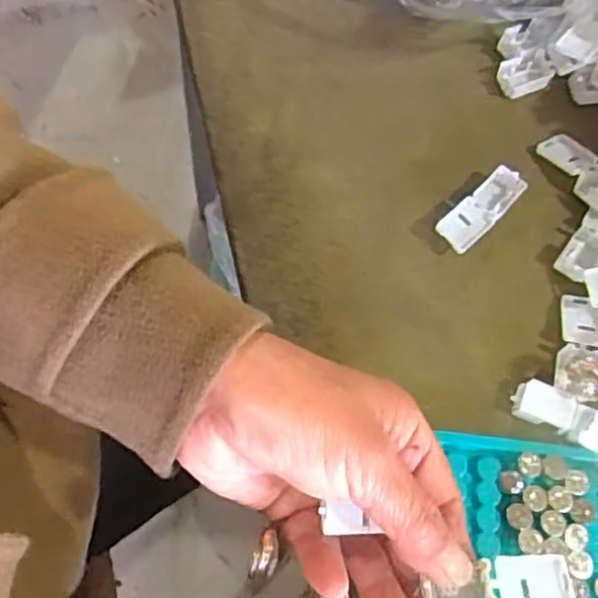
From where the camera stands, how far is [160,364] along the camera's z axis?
23.0 centimetres

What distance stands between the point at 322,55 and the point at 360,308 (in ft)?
0.498

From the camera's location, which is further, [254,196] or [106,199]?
[254,196]

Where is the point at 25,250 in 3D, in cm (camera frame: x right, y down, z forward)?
(-9.6, -1.7, 23.8)

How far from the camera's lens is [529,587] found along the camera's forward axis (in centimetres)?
25.0

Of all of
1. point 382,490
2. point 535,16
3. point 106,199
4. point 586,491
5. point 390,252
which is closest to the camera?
point 382,490

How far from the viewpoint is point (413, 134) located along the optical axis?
374 millimetres

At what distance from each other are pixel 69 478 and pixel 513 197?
0.944 feet

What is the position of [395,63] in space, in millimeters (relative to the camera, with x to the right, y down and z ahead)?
(53, -129, 390)

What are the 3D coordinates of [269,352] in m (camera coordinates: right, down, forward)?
(-0.010, 0.019, 0.235)

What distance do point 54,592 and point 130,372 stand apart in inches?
7.04

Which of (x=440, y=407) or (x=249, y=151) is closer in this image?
(x=440, y=407)

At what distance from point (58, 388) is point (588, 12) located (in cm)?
33.1

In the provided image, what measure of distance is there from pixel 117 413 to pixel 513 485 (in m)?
0.176

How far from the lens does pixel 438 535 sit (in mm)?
237

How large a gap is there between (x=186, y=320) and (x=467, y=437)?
150 millimetres

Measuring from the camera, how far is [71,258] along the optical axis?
23.7cm

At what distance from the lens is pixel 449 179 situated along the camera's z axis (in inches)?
14.46

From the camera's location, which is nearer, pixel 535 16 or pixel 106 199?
pixel 106 199

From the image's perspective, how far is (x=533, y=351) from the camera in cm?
33.6

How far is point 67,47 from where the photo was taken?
1231 millimetres

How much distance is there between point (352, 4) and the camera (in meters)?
0.405

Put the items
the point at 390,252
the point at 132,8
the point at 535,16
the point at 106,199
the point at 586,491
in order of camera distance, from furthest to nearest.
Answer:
the point at 132,8
the point at 535,16
the point at 390,252
the point at 586,491
the point at 106,199
